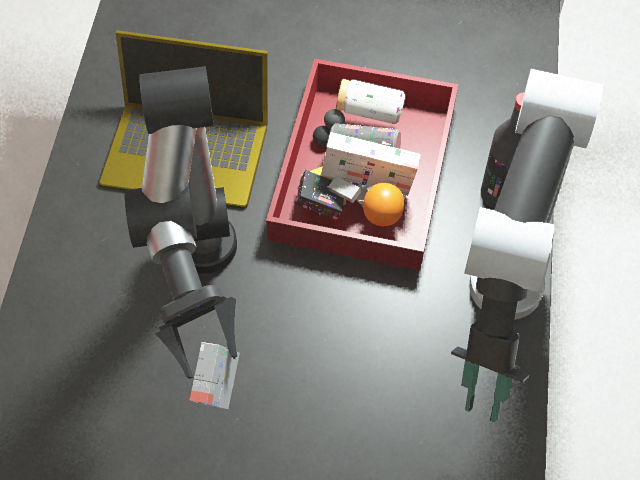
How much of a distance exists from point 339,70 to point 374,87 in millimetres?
124

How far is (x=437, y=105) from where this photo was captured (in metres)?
2.187

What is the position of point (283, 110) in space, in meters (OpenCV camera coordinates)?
(-0.076, -0.270, 2.190)

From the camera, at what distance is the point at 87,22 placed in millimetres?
3231

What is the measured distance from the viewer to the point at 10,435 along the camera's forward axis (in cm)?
183.5

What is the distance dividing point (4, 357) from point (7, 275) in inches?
36.28

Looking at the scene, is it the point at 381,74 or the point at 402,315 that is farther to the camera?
the point at 381,74

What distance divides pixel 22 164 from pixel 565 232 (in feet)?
5.004

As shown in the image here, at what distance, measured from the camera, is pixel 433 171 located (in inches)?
83.05

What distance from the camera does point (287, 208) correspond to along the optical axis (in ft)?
6.777

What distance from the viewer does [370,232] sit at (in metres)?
2.038

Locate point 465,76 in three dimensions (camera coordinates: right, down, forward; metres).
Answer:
(0.310, -0.348, 2.235)

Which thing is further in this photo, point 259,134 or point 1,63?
point 1,63

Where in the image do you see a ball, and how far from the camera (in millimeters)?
(333, 118), 2088 millimeters

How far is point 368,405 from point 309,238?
34.0cm

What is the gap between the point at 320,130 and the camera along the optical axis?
83.04 inches

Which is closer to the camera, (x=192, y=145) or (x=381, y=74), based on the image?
(x=192, y=145)

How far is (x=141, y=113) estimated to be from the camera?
85.45 inches
